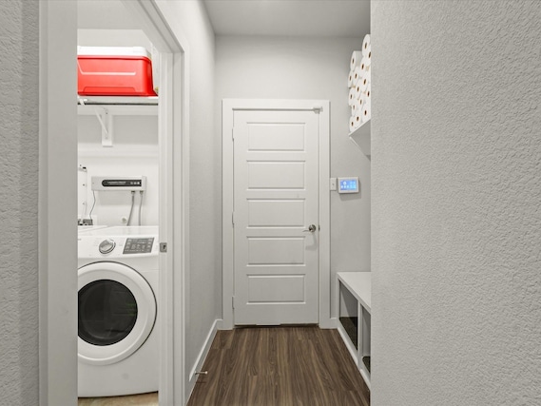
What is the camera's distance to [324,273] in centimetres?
281

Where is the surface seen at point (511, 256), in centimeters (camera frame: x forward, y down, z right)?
(55, 10, 44)

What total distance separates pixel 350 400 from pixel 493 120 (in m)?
1.76

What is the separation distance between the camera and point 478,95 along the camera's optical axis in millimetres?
625

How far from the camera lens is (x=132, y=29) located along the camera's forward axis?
251cm

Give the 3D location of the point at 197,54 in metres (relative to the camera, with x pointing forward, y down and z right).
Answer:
(2.08, -1.00, -0.49)

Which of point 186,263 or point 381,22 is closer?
point 381,22

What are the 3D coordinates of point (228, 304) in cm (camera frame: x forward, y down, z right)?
(280, 93, -38)

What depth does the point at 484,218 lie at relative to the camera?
0.61 m

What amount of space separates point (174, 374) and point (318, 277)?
5.07 feet

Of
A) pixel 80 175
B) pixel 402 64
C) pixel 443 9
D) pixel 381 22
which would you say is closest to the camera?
pixel 443 9

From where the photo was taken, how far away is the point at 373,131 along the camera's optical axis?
1270 millimetres

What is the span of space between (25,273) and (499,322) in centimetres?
91

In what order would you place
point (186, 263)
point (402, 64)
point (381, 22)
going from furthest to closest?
point (186, 263)
point (381, 22)
point (402, 64)

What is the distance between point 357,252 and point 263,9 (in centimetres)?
221

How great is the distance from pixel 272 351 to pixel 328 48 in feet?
8.76

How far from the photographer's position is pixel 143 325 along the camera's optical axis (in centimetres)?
174

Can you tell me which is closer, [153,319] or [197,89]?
[153,319]

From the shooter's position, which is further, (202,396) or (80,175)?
(80,175)

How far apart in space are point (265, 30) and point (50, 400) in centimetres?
290

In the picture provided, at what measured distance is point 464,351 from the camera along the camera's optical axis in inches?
26.6

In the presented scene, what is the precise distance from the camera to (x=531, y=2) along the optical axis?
0.50 m

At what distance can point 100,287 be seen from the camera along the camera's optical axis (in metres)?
1.77
